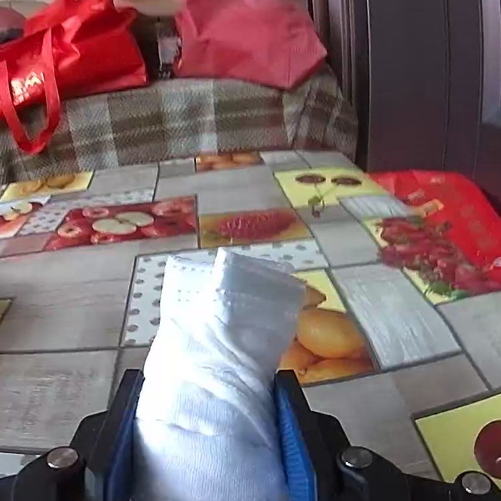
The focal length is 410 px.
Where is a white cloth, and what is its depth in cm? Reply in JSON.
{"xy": [208, 470], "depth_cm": 8.5}
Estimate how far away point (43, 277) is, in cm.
34.7
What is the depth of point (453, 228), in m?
0.556
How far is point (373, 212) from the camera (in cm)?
40.3
